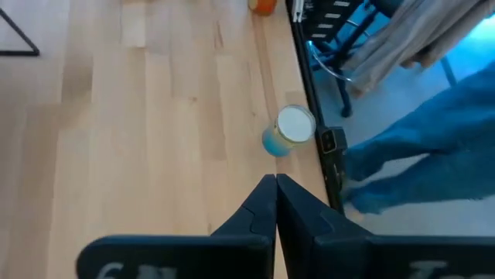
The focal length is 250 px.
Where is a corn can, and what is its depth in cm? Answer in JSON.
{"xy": [289, 132], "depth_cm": 40.9}
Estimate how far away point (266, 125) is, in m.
0.51
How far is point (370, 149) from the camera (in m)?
1.10
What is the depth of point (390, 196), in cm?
105.4
